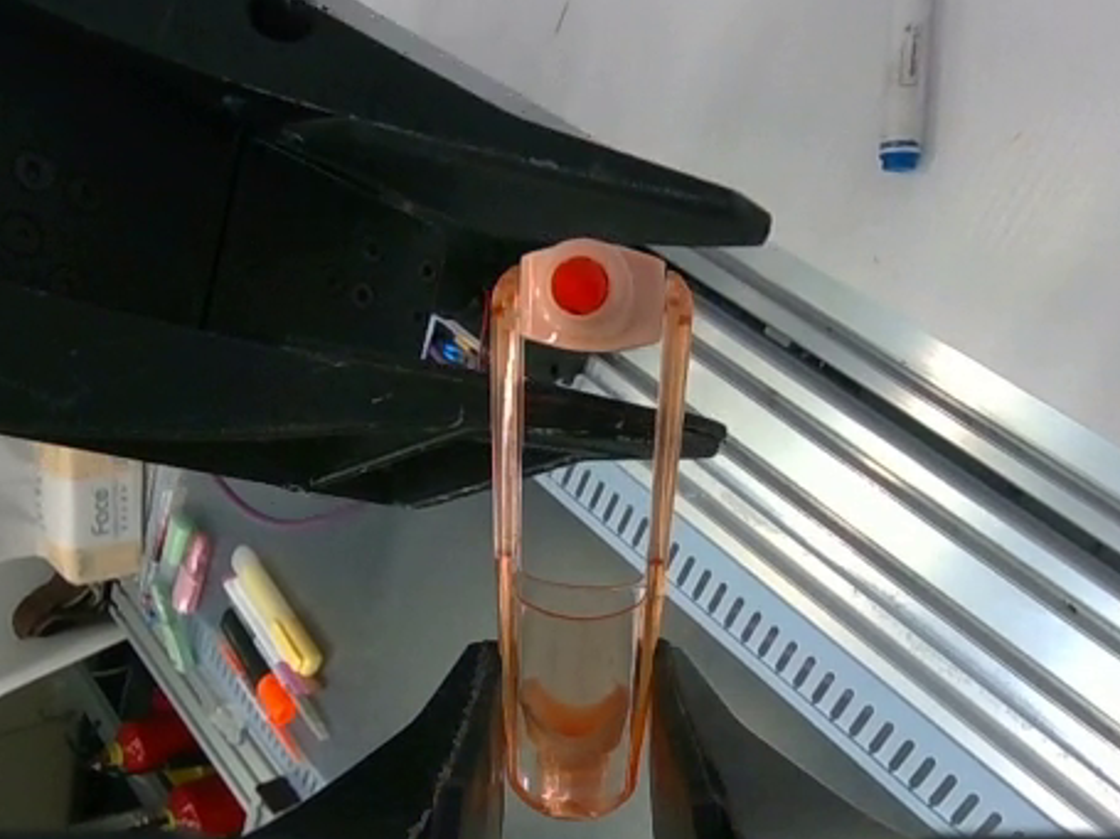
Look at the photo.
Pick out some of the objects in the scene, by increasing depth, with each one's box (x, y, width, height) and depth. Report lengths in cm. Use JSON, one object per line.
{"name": "clear plastic container", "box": [507, 573, 138, 244], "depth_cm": 14.4}
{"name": "yellow highlighter", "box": [231, 546, 91, 131], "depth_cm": 69.1}
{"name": "orange marker", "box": [219, 610, 79, 121], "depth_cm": 76.4}
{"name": "green plastic object", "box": [160, 512, 37, 56], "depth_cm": 79.5}
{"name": "pink highlighter", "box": [172, 531, 40, 84], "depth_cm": 79.6}
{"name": "beige box", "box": [37, 443, 106, 140], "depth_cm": 82.2}
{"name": "green plastic object", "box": [155, 588, 42, 86], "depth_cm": 84.1}
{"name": "red bottle", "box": [98, 706, 101, 69], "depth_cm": 213.7}

